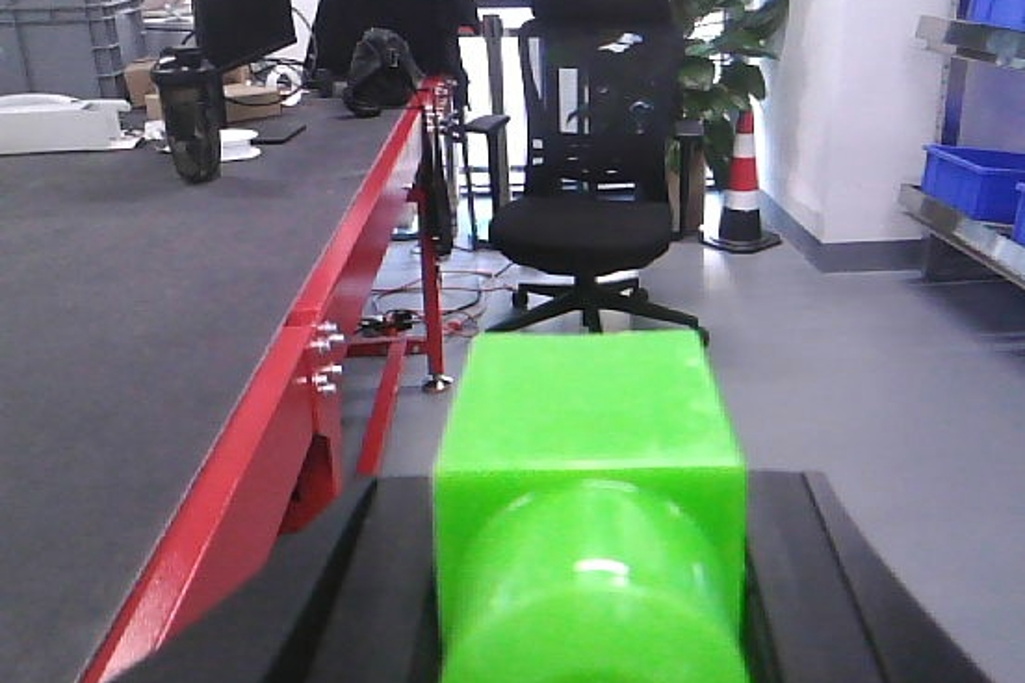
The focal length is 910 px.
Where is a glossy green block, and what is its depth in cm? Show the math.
Position in the image: (591, 476)
Edges: (437, 549), (743, 543)
Apparent span = √((743 − 437)² + (549 − 543)²) = 306 px
Actual span ≈ 3.1 cm
Distance = focal length × actual span / apparent span = 910 × 3.1 / 306 = 9.2 cm
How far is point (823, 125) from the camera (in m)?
3.128
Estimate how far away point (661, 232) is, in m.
2.453
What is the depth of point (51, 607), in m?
0.550
